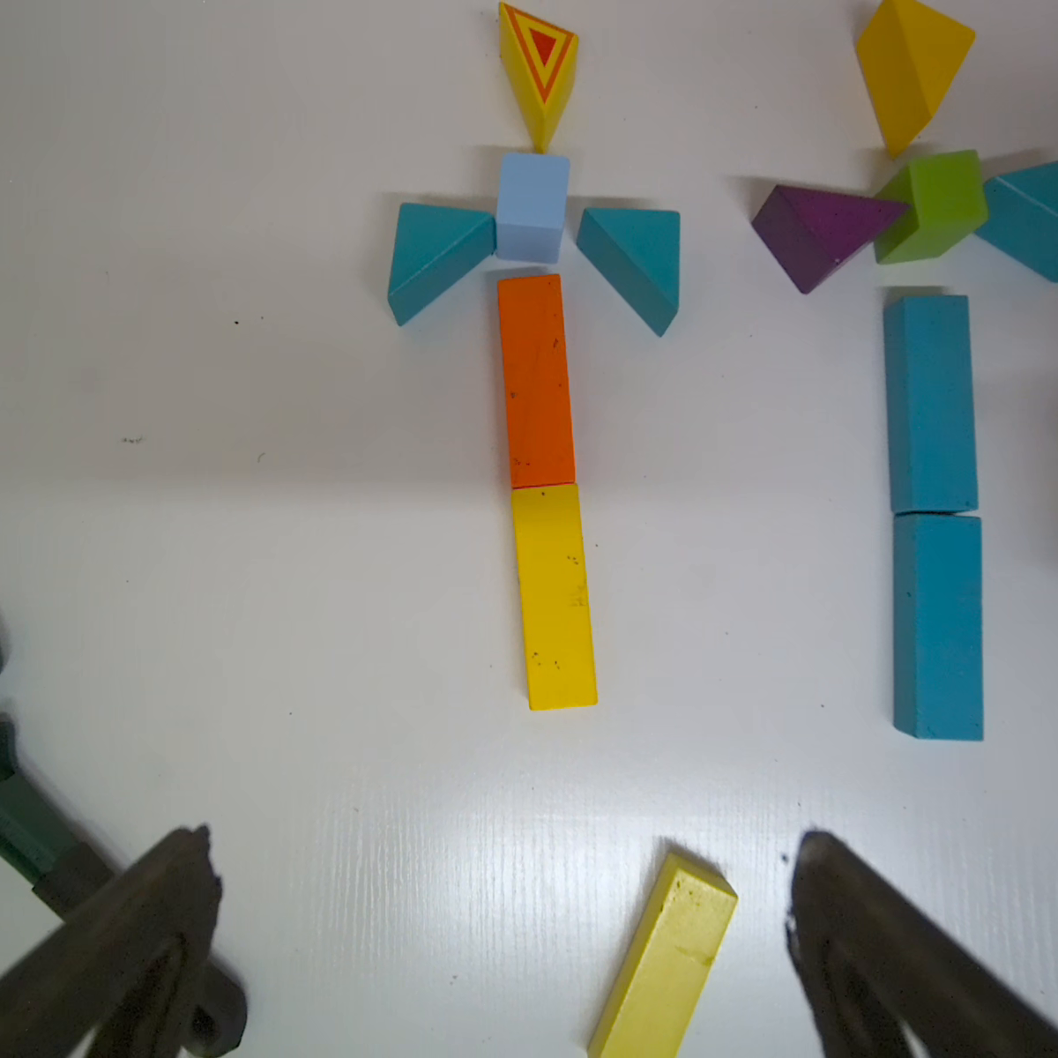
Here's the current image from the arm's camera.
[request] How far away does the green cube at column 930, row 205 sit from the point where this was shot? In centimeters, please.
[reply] ~24.8cm
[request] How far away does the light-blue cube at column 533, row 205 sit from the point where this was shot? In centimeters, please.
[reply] ~25.2cm
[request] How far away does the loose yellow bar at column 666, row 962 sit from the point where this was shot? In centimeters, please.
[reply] ~24.5cm
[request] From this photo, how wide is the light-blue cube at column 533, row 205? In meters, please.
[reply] ~0.029m
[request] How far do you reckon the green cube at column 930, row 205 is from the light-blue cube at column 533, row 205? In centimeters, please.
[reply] ~16.7cm
